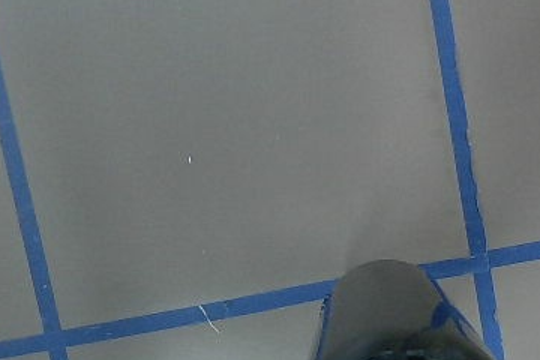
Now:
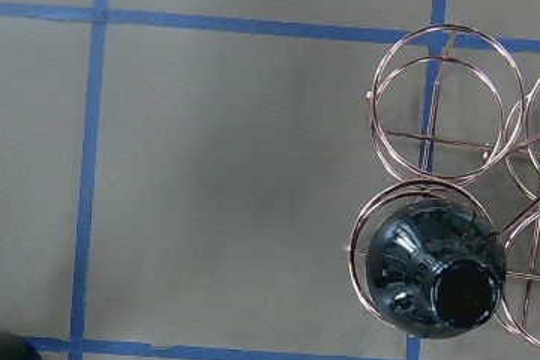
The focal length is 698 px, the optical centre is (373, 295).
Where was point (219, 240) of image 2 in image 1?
out of view
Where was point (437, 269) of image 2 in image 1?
out of view
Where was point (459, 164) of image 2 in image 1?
out of view
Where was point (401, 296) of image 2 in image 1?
out of view
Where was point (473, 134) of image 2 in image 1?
out of view
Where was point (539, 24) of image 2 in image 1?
out of view
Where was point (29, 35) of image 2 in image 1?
out of view
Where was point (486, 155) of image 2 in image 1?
out of view
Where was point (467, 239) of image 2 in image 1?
out of view
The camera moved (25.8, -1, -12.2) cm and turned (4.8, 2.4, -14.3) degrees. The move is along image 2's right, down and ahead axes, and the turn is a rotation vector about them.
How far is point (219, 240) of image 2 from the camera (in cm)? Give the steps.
In image 1: out of view, so can't triangulate
Estimated depth ≈ 50.6 cm
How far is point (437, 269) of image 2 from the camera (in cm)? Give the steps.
In image 1: out of view, so can't triangulate
Estimated depth ≈ 25.7 cm
